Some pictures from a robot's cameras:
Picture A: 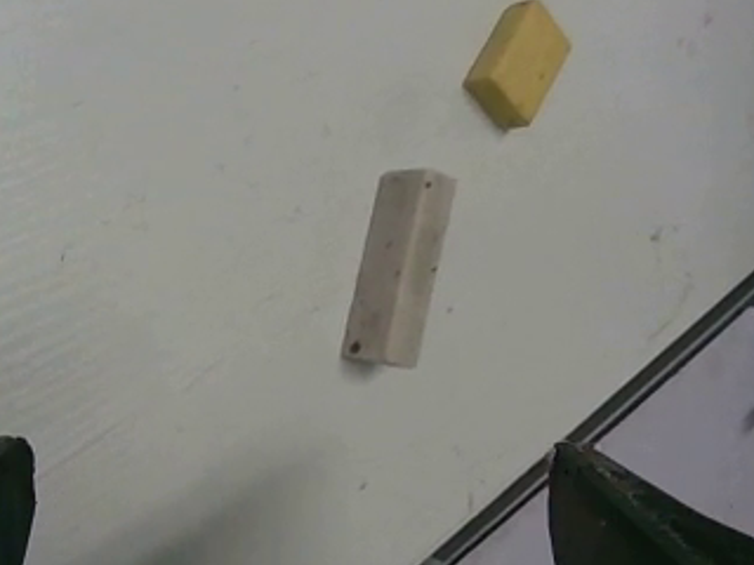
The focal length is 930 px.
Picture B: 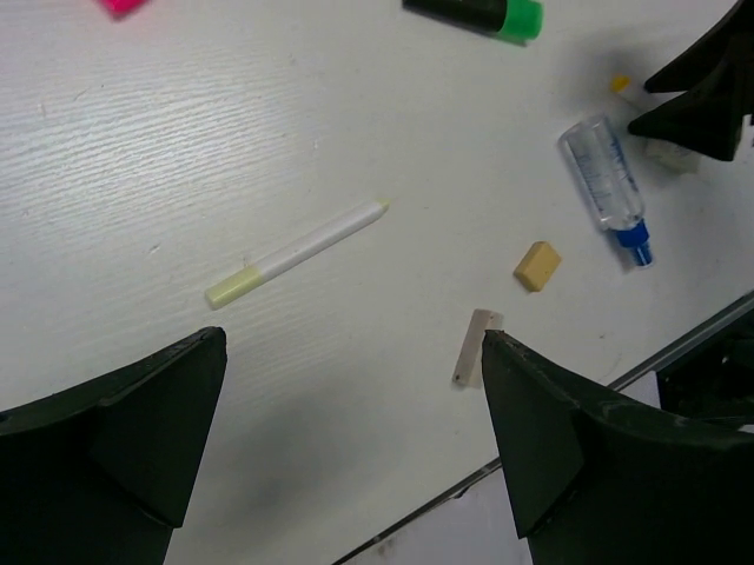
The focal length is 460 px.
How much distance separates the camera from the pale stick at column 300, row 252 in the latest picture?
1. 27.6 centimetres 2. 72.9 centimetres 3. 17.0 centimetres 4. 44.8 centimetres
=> 1
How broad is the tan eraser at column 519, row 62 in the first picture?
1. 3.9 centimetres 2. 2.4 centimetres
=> 2
